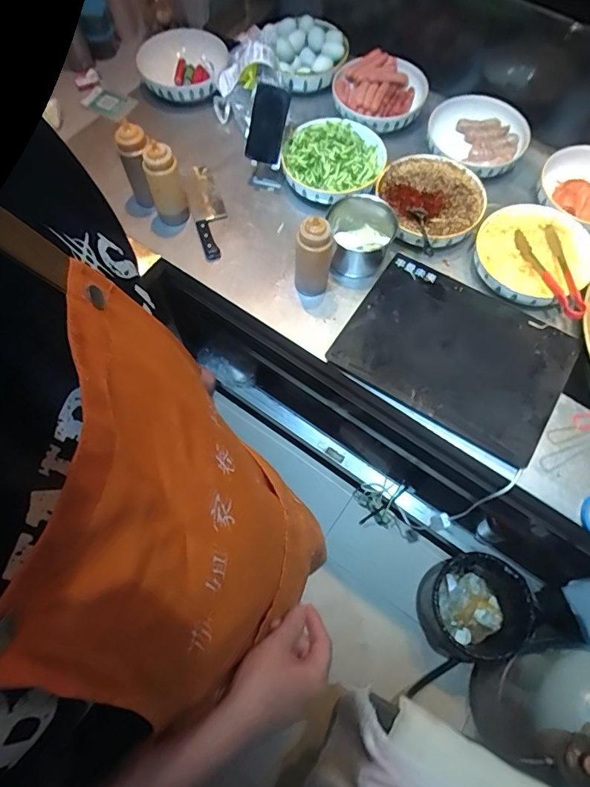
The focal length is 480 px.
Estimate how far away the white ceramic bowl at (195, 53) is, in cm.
117.5
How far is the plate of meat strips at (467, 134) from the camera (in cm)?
108.3
